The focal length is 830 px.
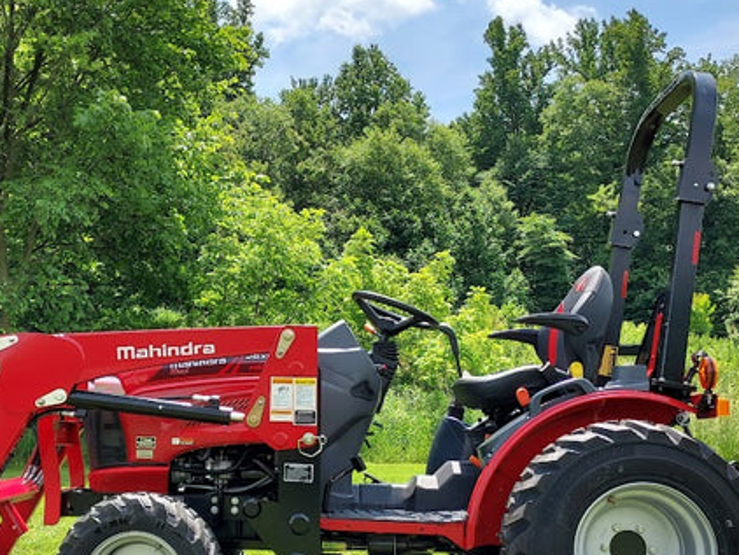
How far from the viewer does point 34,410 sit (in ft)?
12.9

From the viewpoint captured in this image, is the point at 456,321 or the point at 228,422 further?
the point at 456,321

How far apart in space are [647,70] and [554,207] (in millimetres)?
9167

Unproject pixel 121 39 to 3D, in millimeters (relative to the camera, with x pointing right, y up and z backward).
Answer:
(-4244, 4054, -14175)

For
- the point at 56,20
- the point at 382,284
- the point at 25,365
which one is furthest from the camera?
the point at 382,284

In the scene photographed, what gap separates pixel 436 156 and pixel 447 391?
2936cm

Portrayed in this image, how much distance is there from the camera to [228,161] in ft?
58.8

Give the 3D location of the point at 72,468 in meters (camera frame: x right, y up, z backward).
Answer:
(-1.57, -1.01, -4.24)

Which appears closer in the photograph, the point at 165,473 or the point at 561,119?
the point at 165,473

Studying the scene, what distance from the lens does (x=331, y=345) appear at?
14.4 feet

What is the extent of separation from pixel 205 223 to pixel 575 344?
1120 cm

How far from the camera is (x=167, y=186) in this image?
14.0m

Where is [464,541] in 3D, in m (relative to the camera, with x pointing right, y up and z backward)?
(0.45, -1.25, -3.93)

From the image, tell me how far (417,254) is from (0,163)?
2004 cm

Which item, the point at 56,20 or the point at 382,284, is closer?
the point at 56,20

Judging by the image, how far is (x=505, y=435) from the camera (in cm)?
413

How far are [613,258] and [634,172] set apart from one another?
529mm

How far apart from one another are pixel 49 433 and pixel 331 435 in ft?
4.82

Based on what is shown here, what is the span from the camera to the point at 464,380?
4.55m

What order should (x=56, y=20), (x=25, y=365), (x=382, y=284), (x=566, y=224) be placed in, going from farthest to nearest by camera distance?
(x=566, y=224)
(x=382, y=284)
(x=56, y=20)
(x=25, y=365)

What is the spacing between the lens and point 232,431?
4081 millimetres

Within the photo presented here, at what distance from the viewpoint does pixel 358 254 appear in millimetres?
16466

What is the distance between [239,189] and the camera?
16.4 meters
